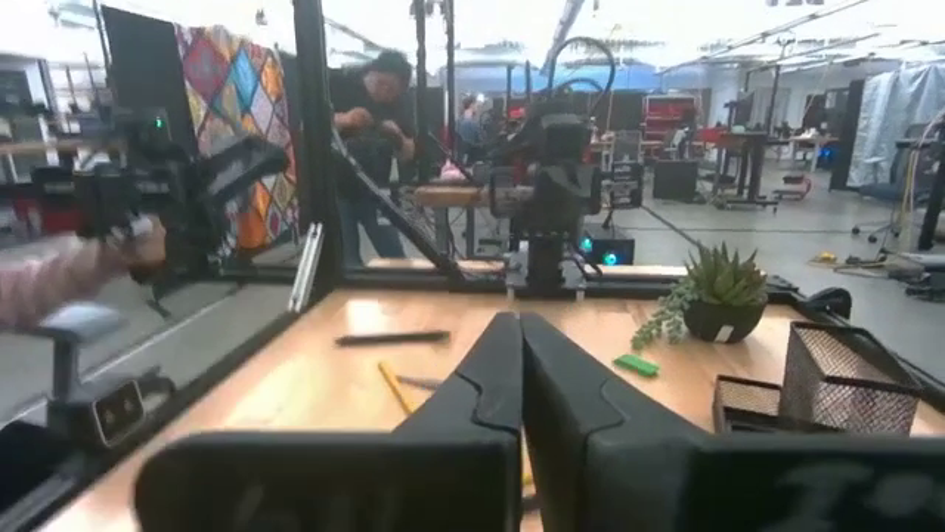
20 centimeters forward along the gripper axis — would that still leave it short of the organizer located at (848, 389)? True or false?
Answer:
false
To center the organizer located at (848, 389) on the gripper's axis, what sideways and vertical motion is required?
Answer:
Move 237 millimeters right and 130 millimeters down.
